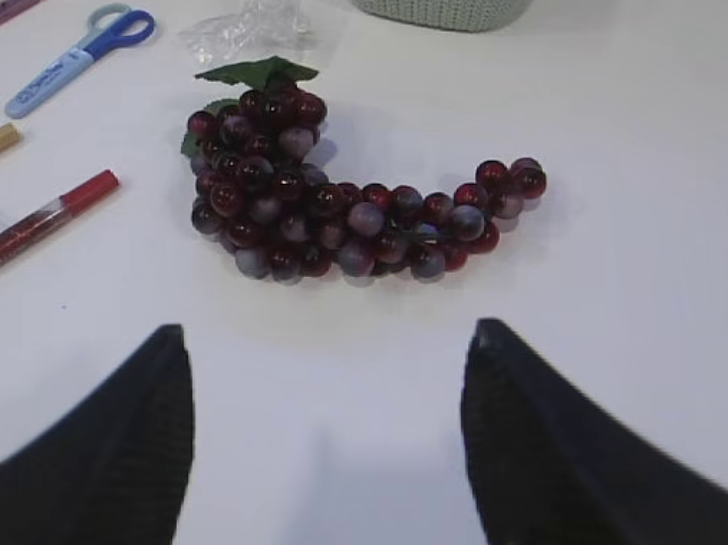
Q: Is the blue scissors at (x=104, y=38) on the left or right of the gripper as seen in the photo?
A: Left.
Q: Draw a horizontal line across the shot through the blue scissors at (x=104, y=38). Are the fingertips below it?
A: Yes.
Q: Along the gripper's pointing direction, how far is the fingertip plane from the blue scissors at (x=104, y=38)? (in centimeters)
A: Approx. 40.2 centimeters.
